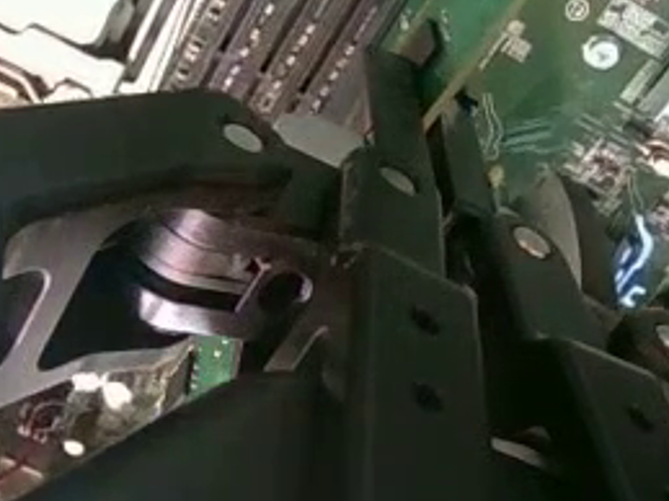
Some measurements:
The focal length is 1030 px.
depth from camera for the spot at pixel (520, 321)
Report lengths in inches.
about 4.5 in

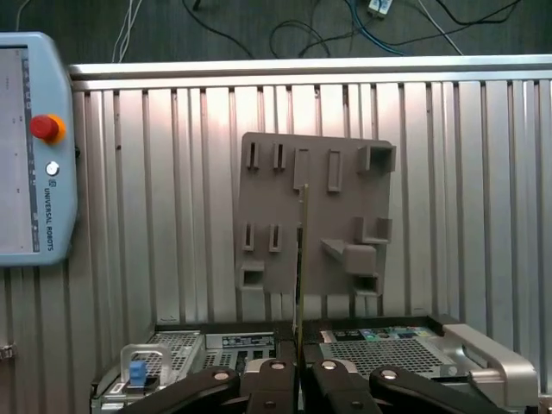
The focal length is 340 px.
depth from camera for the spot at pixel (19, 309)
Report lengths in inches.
about 18.3 in

